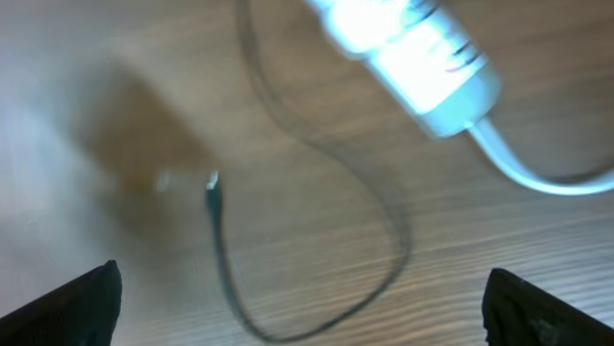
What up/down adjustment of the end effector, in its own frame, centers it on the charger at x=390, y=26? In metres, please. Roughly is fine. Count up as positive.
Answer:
0.03
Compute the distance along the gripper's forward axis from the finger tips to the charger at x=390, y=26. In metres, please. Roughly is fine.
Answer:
0.24
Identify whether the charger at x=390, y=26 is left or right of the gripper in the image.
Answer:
right
